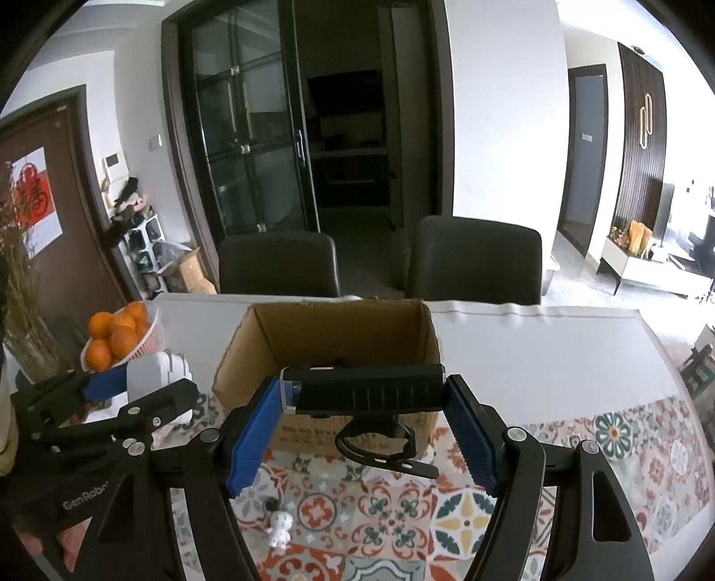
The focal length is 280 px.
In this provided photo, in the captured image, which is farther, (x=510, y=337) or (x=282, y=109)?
(x=282, y=109)

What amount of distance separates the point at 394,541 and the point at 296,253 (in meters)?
0.61

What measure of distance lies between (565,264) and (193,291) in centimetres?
312.7

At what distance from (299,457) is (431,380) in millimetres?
303

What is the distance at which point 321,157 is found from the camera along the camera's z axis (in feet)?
9.07

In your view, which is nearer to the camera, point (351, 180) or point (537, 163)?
point (537, 163)

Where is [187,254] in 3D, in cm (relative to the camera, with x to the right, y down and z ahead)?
(-113.1, -35.1, 151.6)

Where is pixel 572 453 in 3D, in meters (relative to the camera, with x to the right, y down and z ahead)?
(0.071, 0.049, 0.062)

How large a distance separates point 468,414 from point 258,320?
0.34 meters

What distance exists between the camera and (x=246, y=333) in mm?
333

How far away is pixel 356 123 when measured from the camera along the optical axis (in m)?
2.50

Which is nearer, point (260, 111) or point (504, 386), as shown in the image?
point (504, 386)

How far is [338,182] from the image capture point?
2931 mm

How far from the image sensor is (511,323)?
1.648ft

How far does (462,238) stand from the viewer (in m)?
0.68

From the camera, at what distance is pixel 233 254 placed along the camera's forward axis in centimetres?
69.4

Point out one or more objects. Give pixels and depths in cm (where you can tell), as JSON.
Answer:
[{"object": "black bike light", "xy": [367, 389], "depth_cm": 11.0}, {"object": "patterned tile cloth", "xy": [488, 504], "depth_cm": 24.9}, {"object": "glass-doored cabinet", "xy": [250, 134]}, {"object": "open cardboard box", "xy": [335, 331], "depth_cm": 37.1}]

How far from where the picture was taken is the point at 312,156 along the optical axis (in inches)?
108.89
